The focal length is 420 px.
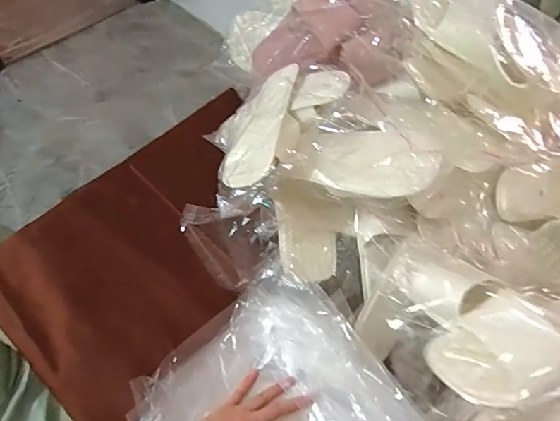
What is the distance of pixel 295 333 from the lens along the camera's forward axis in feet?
1.883

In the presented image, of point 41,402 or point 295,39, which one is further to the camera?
point 41,402

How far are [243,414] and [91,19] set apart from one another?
2.231 metres

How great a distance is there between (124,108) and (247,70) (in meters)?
1.227

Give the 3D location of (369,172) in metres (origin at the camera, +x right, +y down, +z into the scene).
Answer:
(0.120, -0.051, 0.557)

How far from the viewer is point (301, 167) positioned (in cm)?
58.9

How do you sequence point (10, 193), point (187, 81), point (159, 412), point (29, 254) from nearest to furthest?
point (159, 412), point (29, 254), point (10, 193), point (187, 81)

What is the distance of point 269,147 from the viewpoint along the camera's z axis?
552 millimetres

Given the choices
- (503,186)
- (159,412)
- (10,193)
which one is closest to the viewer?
(159,412)

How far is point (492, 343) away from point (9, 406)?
89.7 cm

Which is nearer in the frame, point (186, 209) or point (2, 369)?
point (186, 209)

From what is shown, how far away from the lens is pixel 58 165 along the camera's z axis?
5.492 feet

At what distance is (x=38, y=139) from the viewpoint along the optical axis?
67.77 inches

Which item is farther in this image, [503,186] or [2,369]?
[2,369]

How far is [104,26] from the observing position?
212.0 cm

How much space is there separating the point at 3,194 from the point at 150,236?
110.6 centimetres

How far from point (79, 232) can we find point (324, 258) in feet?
1.373

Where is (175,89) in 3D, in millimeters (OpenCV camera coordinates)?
(-460, -532, 1843)

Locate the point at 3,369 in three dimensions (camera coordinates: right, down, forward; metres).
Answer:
(-0.552, 0.316, 0.836)

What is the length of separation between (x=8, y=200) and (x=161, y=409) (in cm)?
136.1

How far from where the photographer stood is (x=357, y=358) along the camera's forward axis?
49.3 centimetres

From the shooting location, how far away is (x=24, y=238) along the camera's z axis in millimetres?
677

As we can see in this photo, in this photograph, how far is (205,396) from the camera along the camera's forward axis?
0.551 metres
